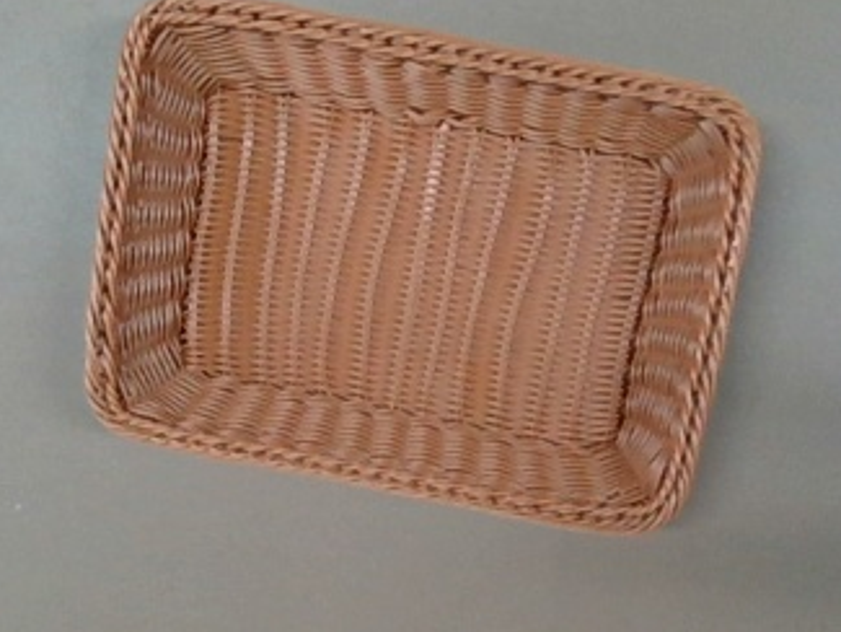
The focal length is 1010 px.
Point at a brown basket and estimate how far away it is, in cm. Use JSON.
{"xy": [410, 262], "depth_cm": 60.1}
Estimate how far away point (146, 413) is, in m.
0.574
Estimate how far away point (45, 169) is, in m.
0.605
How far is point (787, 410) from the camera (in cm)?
60.9
